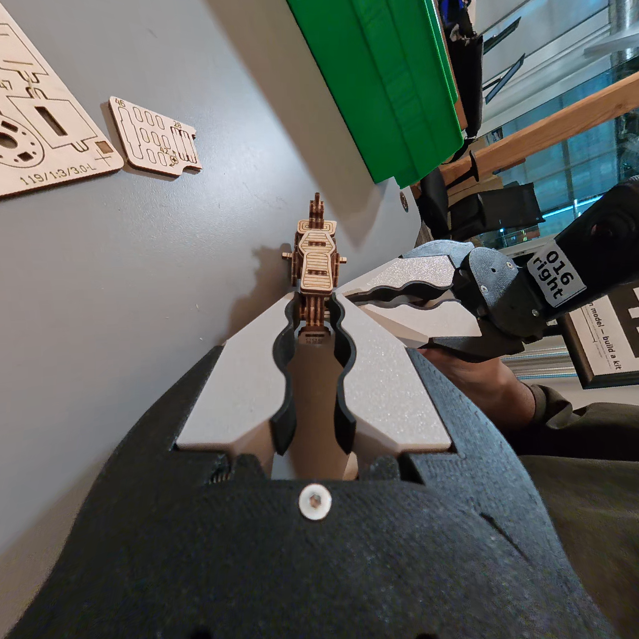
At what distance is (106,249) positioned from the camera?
9.9 cm

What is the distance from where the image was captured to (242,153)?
165mm

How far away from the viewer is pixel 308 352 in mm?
177

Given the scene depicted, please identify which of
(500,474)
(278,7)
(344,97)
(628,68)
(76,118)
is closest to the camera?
(500,474)

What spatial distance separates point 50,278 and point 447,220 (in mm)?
2257

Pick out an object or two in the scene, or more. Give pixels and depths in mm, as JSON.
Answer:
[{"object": "bright green plastic box", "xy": [380, 86], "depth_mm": 267}]

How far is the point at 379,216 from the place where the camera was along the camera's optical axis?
1.094 feet

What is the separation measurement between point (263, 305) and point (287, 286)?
2.6 centimetres

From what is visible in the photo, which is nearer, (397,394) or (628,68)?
(397,394)

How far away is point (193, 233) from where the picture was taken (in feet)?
0.420

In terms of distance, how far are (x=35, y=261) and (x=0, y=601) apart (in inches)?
3.55

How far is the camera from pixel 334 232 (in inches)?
6.40

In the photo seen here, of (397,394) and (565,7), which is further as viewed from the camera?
(565,7)

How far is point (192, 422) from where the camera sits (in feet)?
0.225

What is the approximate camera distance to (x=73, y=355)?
0.282ft

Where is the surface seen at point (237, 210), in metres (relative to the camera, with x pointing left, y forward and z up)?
(0.047, 0.153, 0.062)

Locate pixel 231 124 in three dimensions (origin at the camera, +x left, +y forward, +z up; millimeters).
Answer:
(53, 162, 118)

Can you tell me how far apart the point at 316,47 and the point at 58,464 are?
36.8 centimetres
